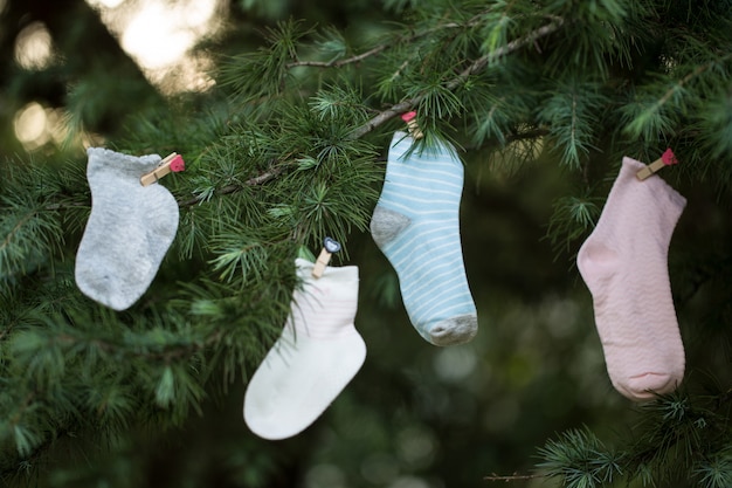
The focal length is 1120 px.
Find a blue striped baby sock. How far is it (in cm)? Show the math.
Location: (427, 240)
Endpoints: (404, 132), (446, 343)
Apparent span = √((446 - 404)² + (343 - 132)²) = 215 px
Actual span ≈ 12.8 cm
Depth = focal length × actual span / apparent span = 1120 × 12.8 / 215 = 66.7 cm
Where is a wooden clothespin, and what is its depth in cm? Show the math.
Location: (164, 169)
Endpoints: (140, 183), (181, 158)
Apparent span = √((181 - 140)² + (183 - 158)²) = 48 px
Actual span ≈ 2.7 cm
Depth = focal length × actual span / apparent span = 1120 × 2.7 / 48 = 63.0 cm
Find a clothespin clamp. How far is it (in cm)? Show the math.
Location: (657, 164)
Endpoints: (637, 177), (672, 155)
Apparent span = √((672 - 637)² + (177 - 155)²) = 41 px
Actual span ≈ 2.5 cm
Depth = focal length × actual span / apparent span = 1120 × 2.5 / 41 = 68.3 cm
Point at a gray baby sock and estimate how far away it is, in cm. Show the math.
Location: (123, 228)
Endpoints: (115, 309), (130, 156)
Apparent span = √((130 - 115)² + (309 - 156)²) = 154 px
Actual span ≈ 8.5 cm
Depth = focal length × actual span / apparent span = 1120 × 8.5 / 154 = 61.8 cm
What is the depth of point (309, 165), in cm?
63.8
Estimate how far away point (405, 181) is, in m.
0.67
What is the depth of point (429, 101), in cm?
65.7
